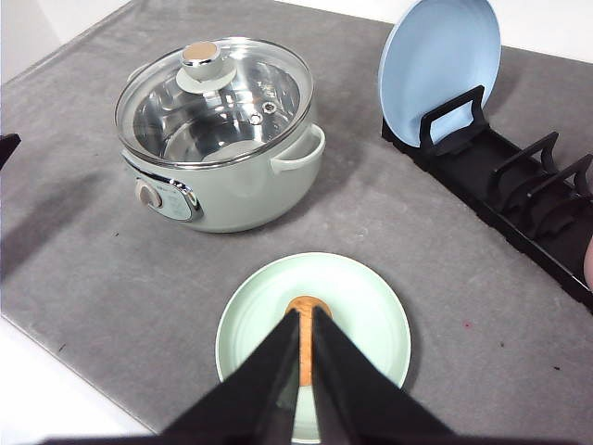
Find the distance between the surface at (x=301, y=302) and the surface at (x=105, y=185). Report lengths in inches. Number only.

14.8

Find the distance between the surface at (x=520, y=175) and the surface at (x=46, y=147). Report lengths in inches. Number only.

28.2

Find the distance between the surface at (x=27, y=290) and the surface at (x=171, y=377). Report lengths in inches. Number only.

9.3

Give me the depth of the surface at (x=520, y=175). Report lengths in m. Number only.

0.543

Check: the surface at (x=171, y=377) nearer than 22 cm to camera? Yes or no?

No

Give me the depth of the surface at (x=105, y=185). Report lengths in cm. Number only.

62.4

